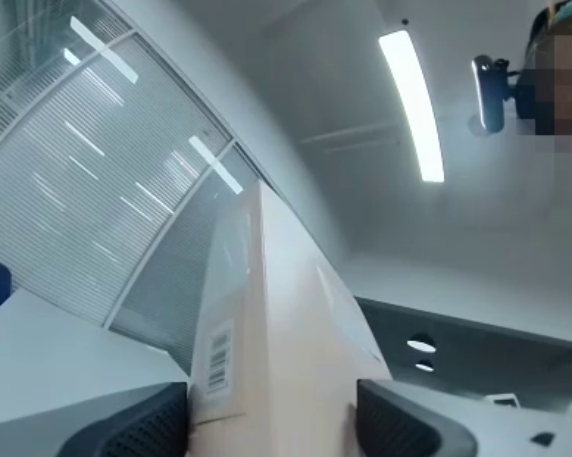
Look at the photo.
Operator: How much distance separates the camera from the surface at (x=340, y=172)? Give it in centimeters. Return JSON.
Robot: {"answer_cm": 280.6}
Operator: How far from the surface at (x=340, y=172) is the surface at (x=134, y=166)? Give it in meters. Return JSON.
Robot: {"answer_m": 2.296}
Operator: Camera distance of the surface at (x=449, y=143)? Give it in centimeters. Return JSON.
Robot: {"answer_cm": 194.6}
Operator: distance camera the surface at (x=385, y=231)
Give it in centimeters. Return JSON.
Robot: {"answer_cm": 295.1}
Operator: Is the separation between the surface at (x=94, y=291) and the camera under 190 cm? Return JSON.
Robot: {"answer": true}
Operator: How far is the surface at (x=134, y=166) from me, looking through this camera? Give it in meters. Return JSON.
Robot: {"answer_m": 1.154}
